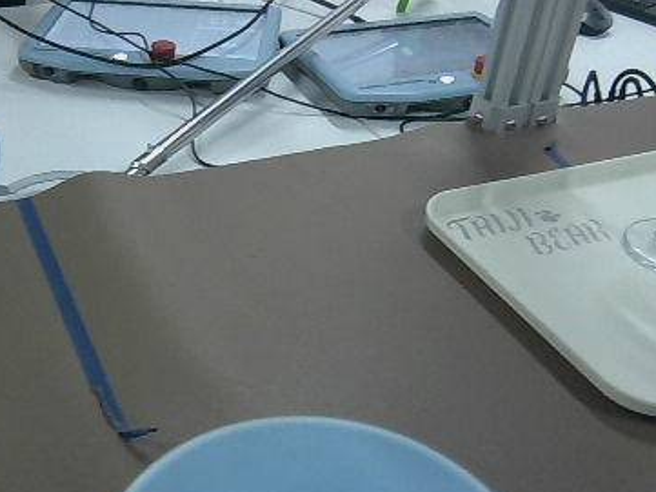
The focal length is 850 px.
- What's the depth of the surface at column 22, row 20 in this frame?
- About 1081 mm.
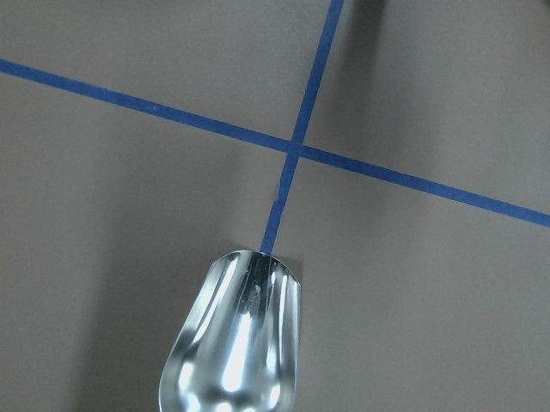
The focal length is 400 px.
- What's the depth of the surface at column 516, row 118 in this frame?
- About 325 mm.
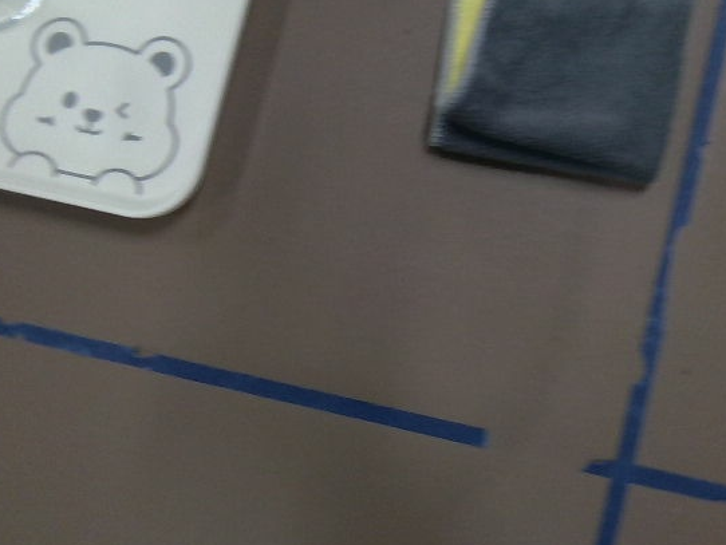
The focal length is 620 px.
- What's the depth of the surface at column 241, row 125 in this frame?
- About 350 mm.
